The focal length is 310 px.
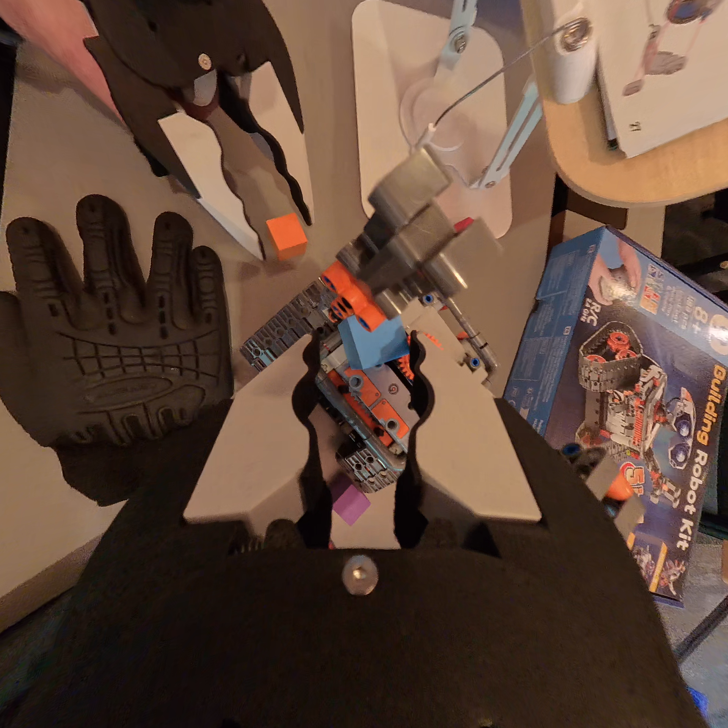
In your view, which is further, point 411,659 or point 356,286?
point 356,286

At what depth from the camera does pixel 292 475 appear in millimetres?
69

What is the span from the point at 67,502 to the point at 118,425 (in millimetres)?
75

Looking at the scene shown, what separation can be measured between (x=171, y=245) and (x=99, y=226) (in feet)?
0.147

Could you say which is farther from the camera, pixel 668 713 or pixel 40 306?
pixel 40 306

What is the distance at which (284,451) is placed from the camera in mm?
75

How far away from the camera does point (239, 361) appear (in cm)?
25.7

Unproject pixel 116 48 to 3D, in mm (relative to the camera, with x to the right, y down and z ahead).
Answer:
(-111, -141, 137)

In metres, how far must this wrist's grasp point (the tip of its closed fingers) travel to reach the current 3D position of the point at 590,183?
0.136

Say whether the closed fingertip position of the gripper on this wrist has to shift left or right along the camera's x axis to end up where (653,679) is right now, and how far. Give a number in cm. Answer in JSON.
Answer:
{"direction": "right", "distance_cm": 4.0}

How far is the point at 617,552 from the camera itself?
0.056 metres

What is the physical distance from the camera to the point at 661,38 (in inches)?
5.02

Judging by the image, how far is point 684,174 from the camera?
0.137 metres

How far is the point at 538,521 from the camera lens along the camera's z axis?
6.1 centimetres

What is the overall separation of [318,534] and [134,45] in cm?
32.5

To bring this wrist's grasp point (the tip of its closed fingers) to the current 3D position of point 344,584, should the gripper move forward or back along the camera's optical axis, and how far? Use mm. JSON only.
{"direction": "back", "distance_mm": 104}

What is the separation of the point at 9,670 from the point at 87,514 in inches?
3.22

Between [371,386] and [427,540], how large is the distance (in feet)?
0.368

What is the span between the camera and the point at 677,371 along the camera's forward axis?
31.4 centimetres

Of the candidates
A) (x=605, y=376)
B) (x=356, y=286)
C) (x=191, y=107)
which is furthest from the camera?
(x=605, y=376)

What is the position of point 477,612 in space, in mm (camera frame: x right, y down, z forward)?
(17, 37, 45)

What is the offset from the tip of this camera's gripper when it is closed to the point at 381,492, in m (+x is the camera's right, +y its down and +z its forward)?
(0.016, 0.135, 0.134)

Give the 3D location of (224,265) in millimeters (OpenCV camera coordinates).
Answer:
(-117, -82, 255)

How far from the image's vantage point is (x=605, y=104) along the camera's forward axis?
141 mm

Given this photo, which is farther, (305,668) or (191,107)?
(191,107)

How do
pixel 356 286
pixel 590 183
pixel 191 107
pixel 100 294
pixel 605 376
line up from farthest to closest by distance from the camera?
pixel 605 376, pixel 100 294, pixel 191 107, pixel 590 183, pixel 356 286

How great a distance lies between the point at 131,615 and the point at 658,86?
241mm
